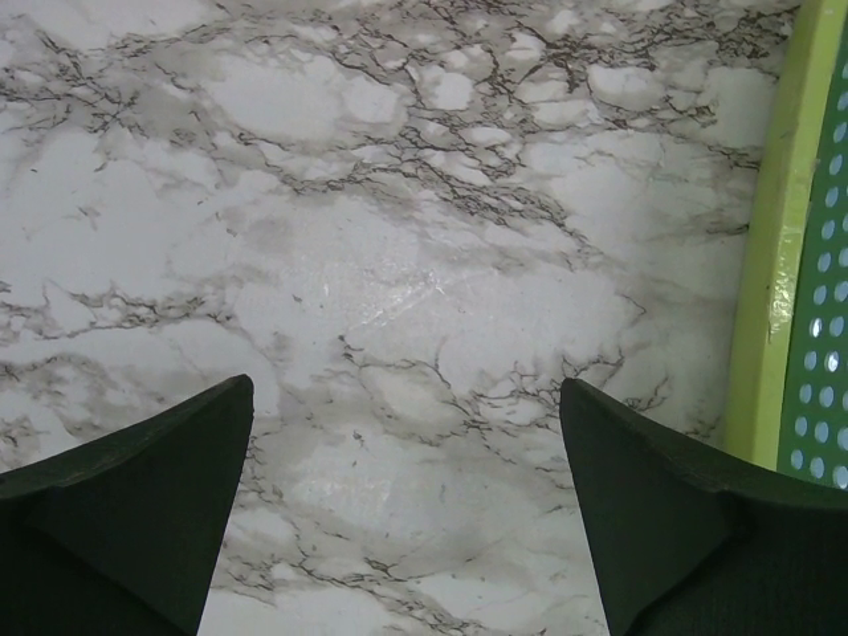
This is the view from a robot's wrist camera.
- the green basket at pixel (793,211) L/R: right
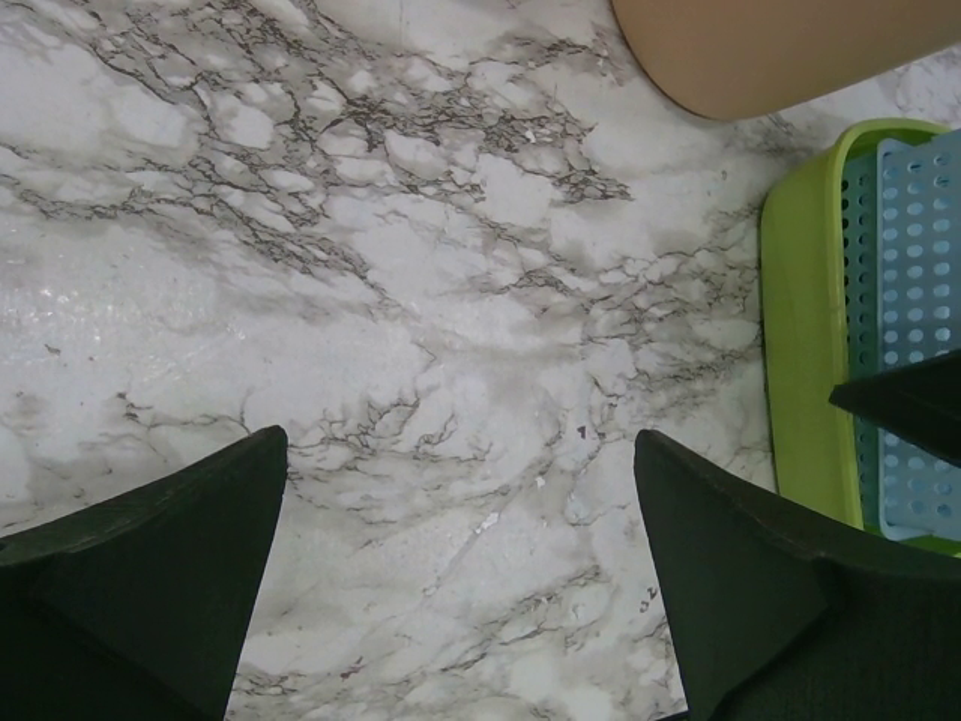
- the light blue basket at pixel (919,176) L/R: right
